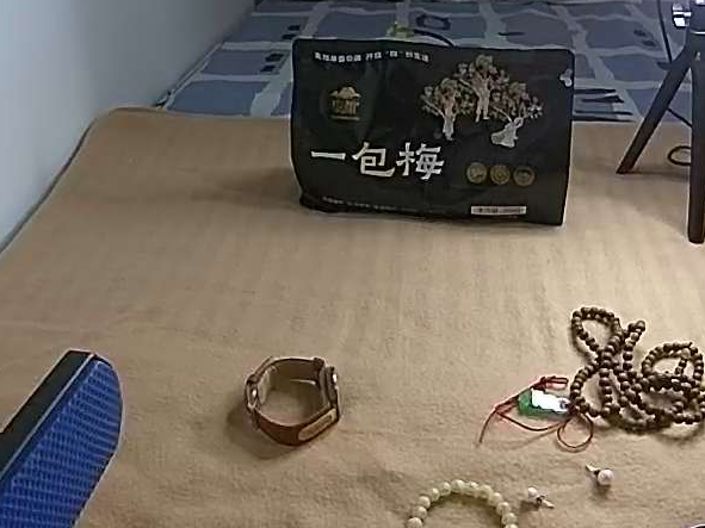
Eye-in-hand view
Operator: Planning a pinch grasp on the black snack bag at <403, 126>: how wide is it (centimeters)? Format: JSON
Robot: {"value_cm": 14.4}
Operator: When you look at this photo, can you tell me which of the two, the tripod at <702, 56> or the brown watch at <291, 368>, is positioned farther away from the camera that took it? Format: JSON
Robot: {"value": "tripod"}
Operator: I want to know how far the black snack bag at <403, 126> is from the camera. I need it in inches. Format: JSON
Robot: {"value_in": 24.2}
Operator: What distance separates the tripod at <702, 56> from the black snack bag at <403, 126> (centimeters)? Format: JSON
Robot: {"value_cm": 26.5}
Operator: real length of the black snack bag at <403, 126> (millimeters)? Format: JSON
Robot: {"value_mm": 235}
